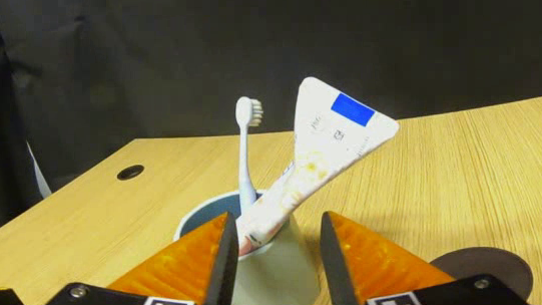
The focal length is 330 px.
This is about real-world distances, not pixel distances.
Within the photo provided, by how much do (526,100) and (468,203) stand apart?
21.5cm

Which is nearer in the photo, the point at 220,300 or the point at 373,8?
the point at 220,300

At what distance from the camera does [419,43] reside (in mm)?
331

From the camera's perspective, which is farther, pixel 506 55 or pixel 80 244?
pixel 80 244

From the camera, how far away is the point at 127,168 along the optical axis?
1.871 feet

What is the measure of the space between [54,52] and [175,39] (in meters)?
0.34

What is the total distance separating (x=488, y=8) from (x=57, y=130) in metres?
0.90

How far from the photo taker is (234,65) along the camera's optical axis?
452 mm

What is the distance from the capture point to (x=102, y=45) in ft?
1.74

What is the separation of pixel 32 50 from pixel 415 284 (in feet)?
2.70

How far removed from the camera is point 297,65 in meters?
0.41

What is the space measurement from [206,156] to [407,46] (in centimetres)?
34.8

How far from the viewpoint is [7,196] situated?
24.97 inches

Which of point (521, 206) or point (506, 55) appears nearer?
point (521, 206)

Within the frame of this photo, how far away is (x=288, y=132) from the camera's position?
50.3 centimetres

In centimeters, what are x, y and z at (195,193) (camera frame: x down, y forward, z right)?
(6.5, 42.7, -10.0)

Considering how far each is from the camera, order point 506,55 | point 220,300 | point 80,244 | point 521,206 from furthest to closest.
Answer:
1. point 80,244
2. point 506,55
3. point 521,206
4. point 220,300

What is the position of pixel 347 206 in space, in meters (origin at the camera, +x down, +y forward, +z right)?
(0.061, 0.300, 0.072)

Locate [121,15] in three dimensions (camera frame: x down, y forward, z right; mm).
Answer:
(-255, 466, -263)

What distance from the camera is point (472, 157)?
0.952 ft

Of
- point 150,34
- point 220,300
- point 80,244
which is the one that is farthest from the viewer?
point 150,34

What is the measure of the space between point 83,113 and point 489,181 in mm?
762

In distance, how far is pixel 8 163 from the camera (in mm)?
625
